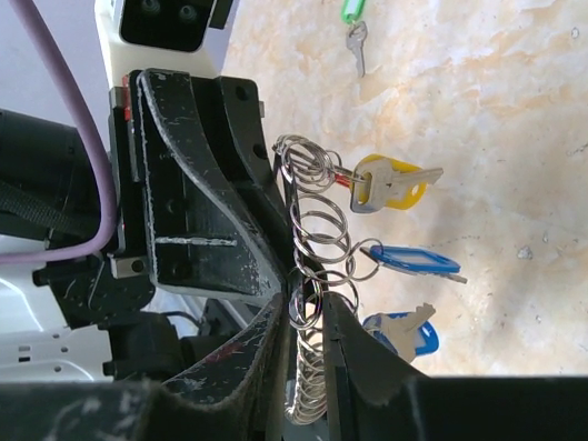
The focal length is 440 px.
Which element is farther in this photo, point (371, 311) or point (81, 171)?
point (371, 311)

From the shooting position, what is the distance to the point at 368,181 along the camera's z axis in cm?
17.0

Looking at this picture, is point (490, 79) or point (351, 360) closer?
point (351, 360)

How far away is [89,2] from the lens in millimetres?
583

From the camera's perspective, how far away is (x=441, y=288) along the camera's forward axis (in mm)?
296

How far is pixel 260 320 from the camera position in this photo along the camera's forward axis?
11.4 cm

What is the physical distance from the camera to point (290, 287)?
0.16 metres

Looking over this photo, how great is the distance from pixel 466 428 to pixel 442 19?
0.35 meters

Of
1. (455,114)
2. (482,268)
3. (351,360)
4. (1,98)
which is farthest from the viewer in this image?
(1,98)

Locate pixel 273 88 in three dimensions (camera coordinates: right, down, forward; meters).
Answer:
(-0.023, -0.153, 0.516)

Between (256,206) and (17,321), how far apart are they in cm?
22.4

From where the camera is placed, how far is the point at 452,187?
0.30 m

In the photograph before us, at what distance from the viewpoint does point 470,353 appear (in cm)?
27.1

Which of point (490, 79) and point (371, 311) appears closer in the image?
point (490, 79)

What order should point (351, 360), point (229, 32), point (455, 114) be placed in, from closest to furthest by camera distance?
point (351, 360) → point (455, 114) → point (229, 32)

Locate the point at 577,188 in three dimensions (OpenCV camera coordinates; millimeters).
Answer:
(157, -18, 231)

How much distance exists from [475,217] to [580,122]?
0.08m

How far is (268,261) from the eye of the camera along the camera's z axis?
0.522ft

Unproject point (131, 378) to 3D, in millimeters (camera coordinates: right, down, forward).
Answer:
(-145, 141, 390)

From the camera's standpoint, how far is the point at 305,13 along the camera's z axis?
0.48 meters

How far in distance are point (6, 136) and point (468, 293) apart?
0.28 m

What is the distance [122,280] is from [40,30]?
17.9 cm

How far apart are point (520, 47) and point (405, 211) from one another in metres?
0.13
